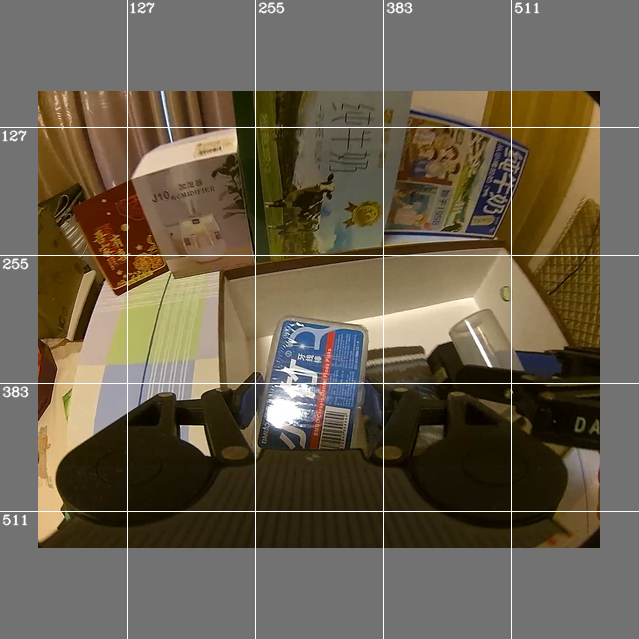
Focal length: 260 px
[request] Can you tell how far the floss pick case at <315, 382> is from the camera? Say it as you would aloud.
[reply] Thirteen centimetres.
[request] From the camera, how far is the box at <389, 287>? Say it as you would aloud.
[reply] Twenty-eight centimetres.
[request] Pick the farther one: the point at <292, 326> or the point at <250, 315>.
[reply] The point at <250, 315>.
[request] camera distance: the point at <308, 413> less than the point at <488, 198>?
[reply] Yes.
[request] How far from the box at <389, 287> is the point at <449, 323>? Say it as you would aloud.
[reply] Twelve centimetres.
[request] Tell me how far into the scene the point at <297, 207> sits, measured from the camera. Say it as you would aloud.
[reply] Thirty-two centimetres.
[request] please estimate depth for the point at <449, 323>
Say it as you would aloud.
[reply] Thirty-two centimetres.
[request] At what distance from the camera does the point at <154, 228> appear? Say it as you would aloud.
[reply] Twenty-nine centimetres.
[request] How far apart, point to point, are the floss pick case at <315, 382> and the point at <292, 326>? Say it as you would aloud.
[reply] Three centimetres.
